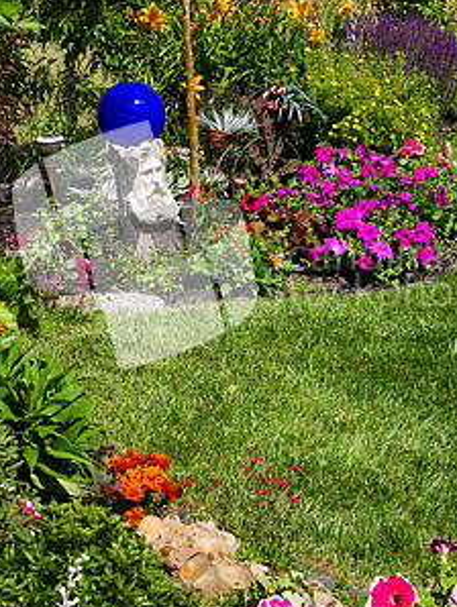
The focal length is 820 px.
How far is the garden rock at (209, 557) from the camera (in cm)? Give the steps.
Edge pixels: (149, 515), (222, 596)
Real span ≈ 32.4 cm
Apparent span = √((222 - 149)² + (596 - 515)²) = 109 px
Depth = focal length × real span / apparent span = 820 × 32.4 / 109 = 243.7 cm
